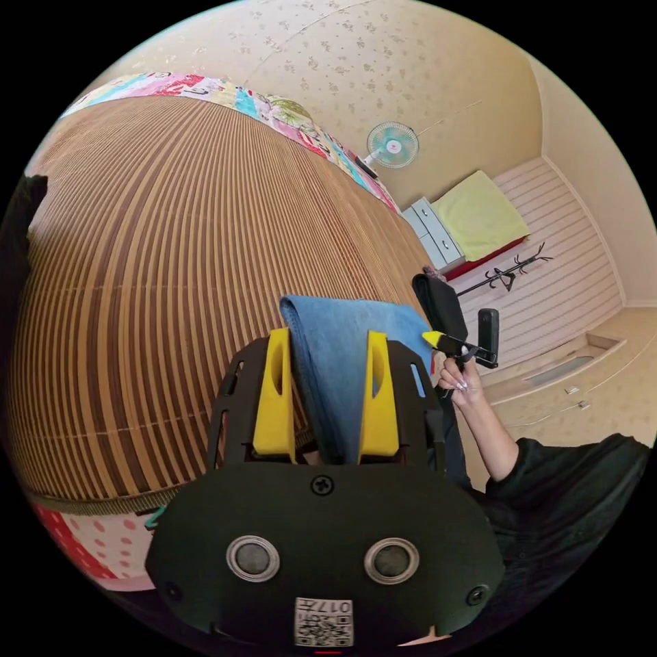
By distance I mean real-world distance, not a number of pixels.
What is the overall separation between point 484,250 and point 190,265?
9.638 feet

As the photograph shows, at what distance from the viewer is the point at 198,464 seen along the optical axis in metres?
0.112

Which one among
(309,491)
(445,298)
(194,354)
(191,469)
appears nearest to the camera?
(309,491)

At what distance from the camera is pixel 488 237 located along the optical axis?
1.804m

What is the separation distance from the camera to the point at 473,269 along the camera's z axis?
2230 millimetres

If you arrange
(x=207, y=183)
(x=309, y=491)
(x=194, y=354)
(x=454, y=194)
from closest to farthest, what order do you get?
(x=309, y=491) → (x=194, y=354) → (x=207, y=183) → (x=454, y=194)

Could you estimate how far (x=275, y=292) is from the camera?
24.2cm

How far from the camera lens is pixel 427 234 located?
216.7 cm

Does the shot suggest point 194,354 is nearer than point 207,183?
Yes

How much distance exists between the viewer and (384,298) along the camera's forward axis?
489 millimetres

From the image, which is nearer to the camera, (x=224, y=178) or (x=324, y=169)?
(x=224, y=178)

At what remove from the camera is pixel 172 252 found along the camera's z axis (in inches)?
6.09

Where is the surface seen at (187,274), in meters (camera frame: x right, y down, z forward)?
(-0.150, -0.064, 0.162)

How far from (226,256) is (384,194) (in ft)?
5.274

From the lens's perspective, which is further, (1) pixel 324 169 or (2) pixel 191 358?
(1) pixel 324 169

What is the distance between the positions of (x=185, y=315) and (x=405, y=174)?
8.876 feet

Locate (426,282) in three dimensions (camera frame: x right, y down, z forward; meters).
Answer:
(0.393, -0.217, 0.712)

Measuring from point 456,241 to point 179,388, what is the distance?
2.864 meters

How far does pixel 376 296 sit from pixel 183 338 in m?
0.413

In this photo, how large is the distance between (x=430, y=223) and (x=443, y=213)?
34.0cm

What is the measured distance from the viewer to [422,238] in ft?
7.271

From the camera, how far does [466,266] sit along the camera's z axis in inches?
87.06

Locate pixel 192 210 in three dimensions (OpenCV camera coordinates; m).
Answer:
(-0.185, -0.167, 0.185)
